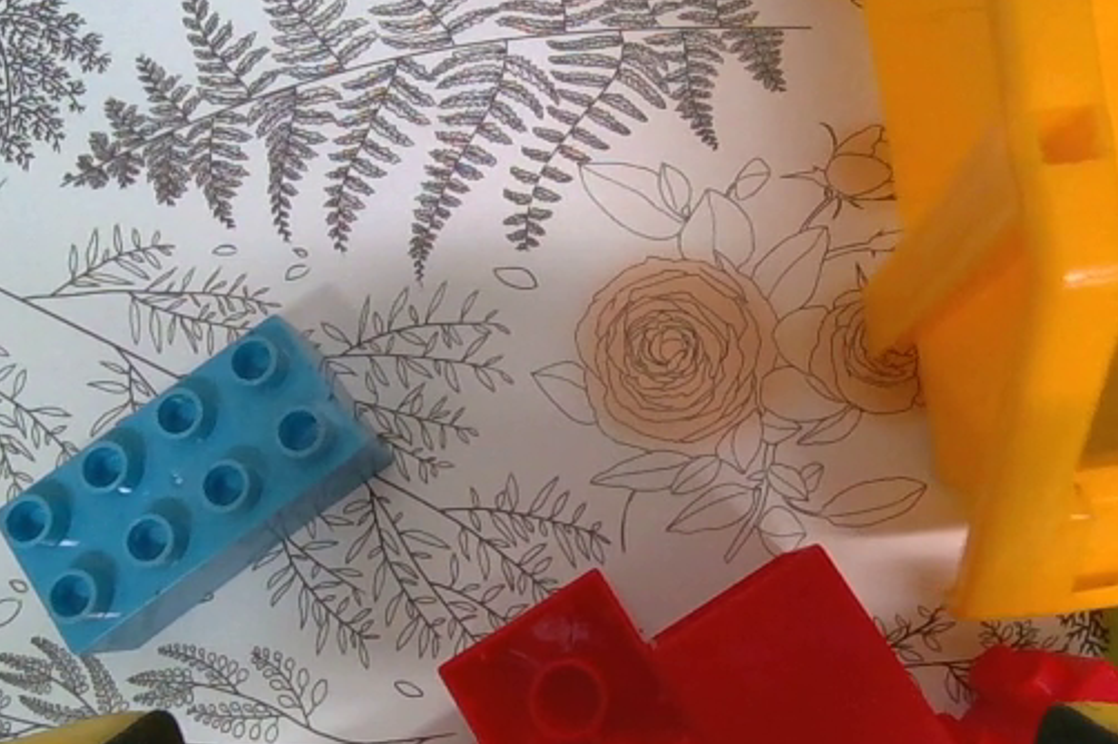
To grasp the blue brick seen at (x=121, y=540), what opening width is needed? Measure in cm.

3.5

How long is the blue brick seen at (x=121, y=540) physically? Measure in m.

0.061

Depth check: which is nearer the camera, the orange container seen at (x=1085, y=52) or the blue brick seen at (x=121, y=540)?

orange container

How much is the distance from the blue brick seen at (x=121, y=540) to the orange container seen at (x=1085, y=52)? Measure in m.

0.165

